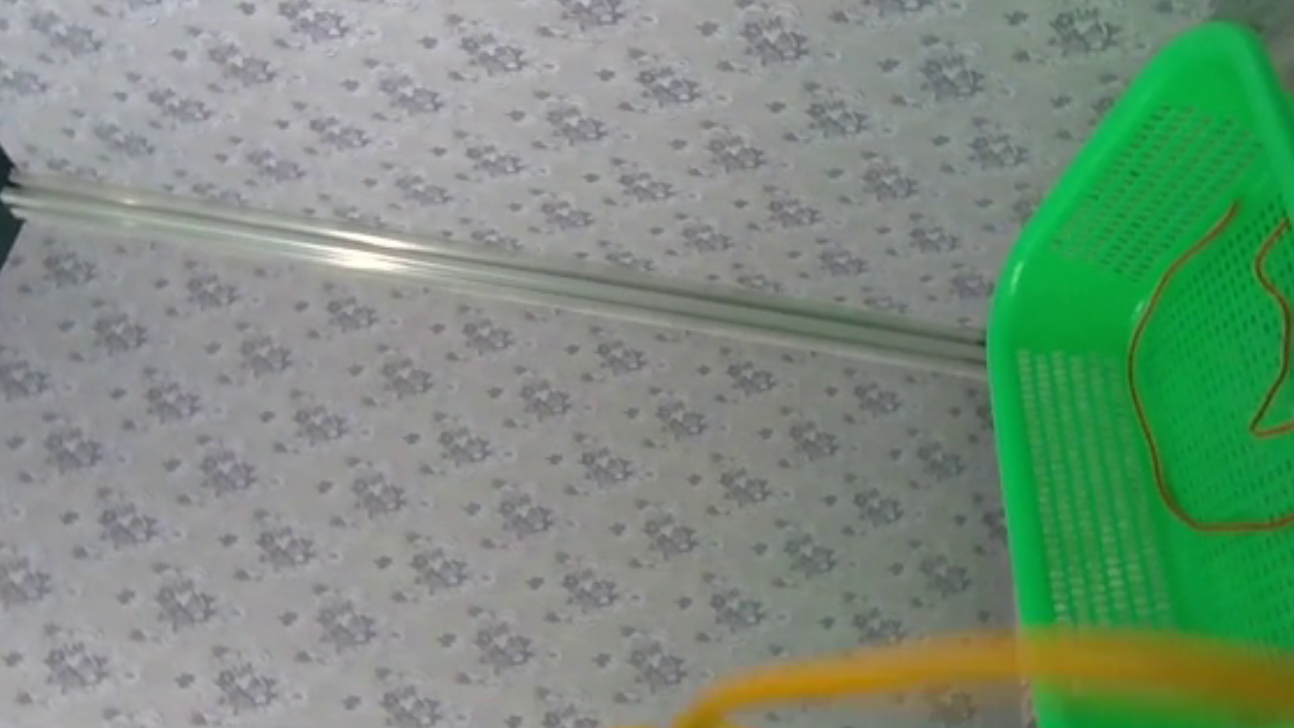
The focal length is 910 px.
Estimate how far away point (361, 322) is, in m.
0.854
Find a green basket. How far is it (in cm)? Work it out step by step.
Position in the image: (1202, 137)
Edge pixels: (1190, 33), (1190, 632)
Span in pixels = 632 - 33 = 599 px
True span ≈ 33.8 cm
Distance from the camera = focal length · true span / span in pixels = 910 · 33.8 / 599 = 51.3 cm
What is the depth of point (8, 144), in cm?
80.2
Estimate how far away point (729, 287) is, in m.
0.893
